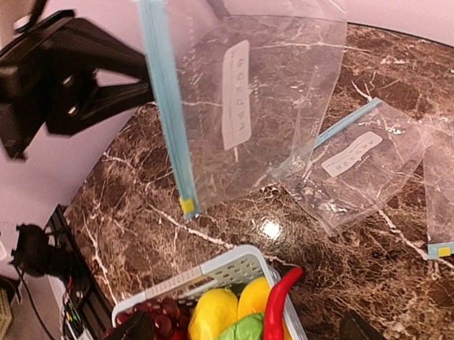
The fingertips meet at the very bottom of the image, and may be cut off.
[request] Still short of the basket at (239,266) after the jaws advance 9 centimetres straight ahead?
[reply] yes
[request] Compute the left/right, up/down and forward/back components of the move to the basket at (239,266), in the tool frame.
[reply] 0.7 centimetres left / 10.0 centimetres down / 14.9 centimetres forward
